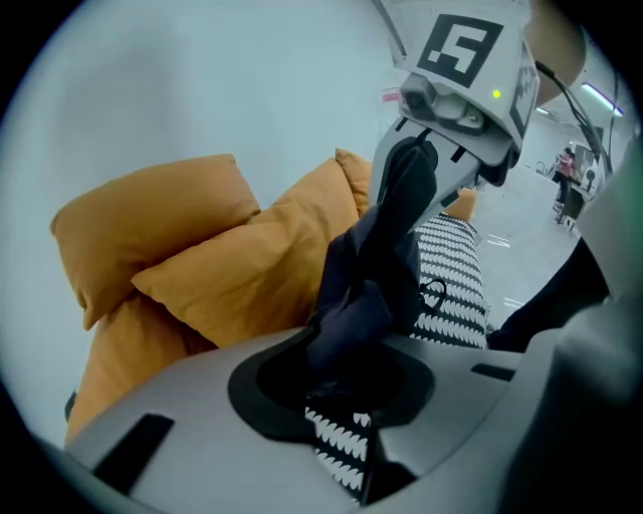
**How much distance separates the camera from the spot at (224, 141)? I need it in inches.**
10.0

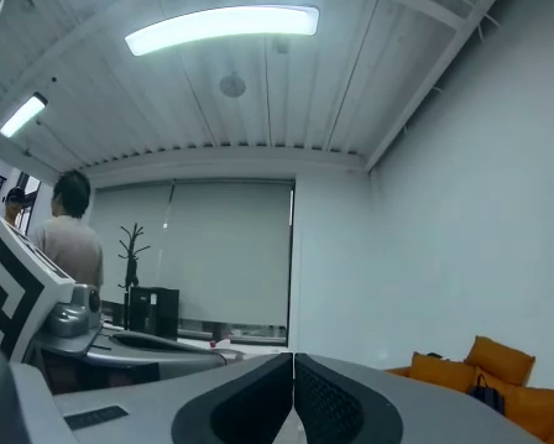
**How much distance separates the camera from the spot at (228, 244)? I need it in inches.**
91.3

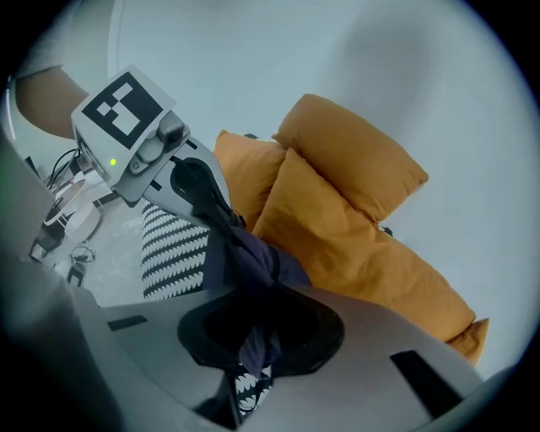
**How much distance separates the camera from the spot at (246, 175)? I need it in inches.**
15.9

